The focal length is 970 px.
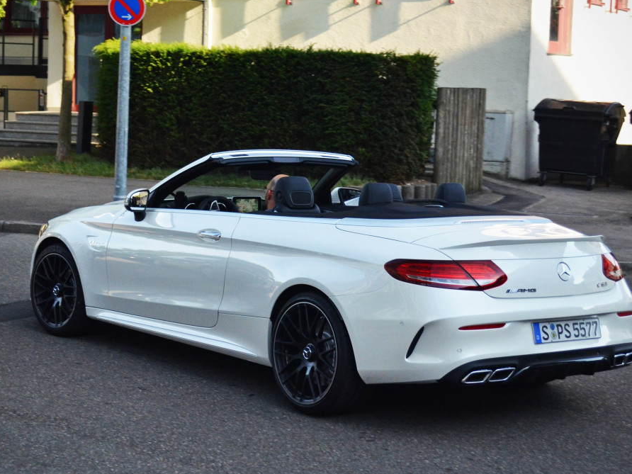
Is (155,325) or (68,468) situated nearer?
(68,468)

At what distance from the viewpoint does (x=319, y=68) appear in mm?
17367

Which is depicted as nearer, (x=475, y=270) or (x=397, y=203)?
(x=475, y=270)

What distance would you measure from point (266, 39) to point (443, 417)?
18.1 meters

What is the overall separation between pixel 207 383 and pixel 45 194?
33.6ft

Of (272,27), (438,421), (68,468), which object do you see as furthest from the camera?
(272,27)

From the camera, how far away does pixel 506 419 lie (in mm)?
5269

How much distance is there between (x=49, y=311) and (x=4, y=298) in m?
1.44

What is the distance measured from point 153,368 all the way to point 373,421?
1732mm

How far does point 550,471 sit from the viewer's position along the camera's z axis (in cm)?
443

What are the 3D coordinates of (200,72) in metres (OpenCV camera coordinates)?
(-2.20, -3.12, 18.40)

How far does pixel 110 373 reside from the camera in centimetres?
609

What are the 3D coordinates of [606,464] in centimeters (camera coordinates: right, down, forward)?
(136, 107, 456)

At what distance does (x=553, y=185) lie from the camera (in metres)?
19.1

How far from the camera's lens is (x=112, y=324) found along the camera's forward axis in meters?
7.27

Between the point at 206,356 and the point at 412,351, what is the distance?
90.7 inches

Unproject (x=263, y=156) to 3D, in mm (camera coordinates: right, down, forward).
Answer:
(-333, -512, 6197)

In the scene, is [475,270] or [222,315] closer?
[475,270]

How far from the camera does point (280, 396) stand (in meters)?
5.68

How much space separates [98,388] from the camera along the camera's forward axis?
225 inches

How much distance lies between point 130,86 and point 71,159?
75.8 inches

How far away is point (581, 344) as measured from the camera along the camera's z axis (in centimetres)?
503

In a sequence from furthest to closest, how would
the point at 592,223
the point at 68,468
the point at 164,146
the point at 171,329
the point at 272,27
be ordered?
the point at 272,27
the point at 164,146
the point at 592,223
the point at 171,329
the point at 68,468
